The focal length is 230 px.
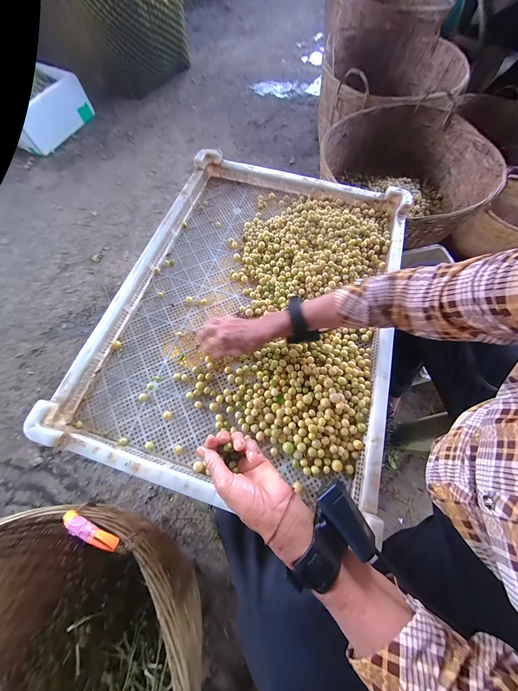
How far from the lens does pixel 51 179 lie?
1.25m

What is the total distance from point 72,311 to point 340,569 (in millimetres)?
1165

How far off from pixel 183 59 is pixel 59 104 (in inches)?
34.97

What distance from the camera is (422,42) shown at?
127.3cm

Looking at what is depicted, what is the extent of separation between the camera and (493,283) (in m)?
0.22

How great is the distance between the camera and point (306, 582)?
0.23 m

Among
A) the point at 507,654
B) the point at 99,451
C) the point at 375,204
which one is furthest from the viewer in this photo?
the point at 375,204

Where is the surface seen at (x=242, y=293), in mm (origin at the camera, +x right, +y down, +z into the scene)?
(-41, -128, 559)

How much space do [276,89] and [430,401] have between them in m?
2.32

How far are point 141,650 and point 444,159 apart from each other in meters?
1.85

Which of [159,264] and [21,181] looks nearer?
[159,264]

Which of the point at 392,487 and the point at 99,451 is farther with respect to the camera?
the point at 392,487

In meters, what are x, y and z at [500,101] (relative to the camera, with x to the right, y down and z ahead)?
(1.452, -1.468, 1.375)

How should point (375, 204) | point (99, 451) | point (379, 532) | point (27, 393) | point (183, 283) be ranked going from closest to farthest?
point (379, 532) → point (99, 451) → point (183, 283) → point (375, 204) → point (27, 393)

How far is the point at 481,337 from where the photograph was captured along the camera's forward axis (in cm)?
27.0

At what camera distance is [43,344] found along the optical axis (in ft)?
2.96

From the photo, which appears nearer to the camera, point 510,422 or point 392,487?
point 510,422

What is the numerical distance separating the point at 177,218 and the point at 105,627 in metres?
0.95

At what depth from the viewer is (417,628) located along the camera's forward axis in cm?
20.5

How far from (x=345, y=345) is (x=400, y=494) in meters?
0.53

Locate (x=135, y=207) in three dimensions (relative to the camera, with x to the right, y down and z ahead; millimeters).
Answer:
(-624, -698, 1155)

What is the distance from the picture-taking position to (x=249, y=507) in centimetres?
24.2

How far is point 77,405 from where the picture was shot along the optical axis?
0.45 metres
